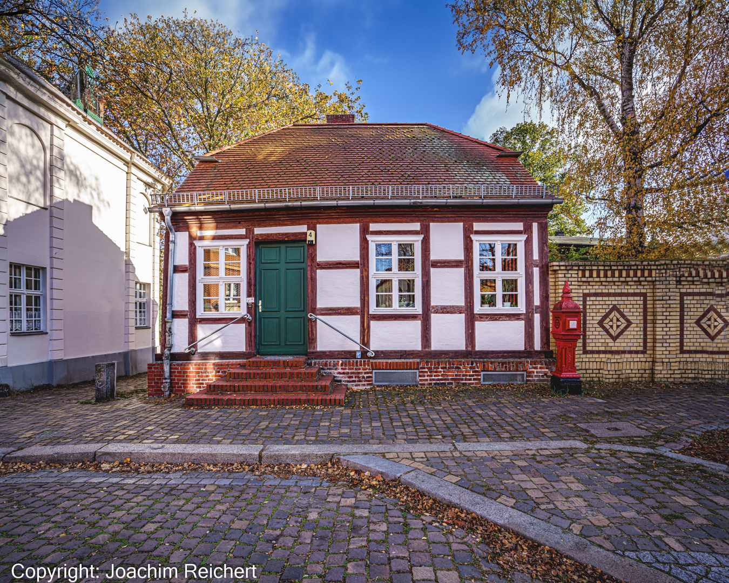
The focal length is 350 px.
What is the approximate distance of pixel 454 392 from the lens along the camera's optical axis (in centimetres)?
729

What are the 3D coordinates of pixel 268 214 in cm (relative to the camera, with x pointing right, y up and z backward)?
(-222, 178, -810)

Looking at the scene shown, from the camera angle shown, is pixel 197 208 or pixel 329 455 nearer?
pixel 329 455

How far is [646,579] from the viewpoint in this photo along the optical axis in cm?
229

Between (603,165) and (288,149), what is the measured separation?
893 cm

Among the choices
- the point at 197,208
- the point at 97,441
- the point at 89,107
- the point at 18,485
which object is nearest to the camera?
the point at 18,485

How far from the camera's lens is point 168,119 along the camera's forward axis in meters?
16.0

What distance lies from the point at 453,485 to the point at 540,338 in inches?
217

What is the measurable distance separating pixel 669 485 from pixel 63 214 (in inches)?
537

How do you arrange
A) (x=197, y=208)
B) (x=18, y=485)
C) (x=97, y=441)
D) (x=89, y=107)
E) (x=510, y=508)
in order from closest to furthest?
(x=510, y=508)
(x=18, y=485)
(x=97, y=441)
(x=197, y=208)
(x=89, y=107)

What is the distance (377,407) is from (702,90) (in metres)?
10.7

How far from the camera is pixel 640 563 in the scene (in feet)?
7.97

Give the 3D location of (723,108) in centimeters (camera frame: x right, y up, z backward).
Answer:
(834, 424, -816)

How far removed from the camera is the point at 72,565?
8.04 ft

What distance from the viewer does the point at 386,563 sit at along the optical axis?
2.46 meters

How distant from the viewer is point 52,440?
4820mm

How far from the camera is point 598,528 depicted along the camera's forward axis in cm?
282

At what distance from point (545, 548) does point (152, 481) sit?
3821 millimetres

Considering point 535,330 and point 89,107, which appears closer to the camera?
point 535,330

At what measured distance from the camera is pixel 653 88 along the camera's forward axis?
30.7 feet

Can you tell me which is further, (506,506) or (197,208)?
(197,208)

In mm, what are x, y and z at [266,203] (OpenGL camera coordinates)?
(-2184, 1967, -7840)

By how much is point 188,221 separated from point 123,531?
6785mm
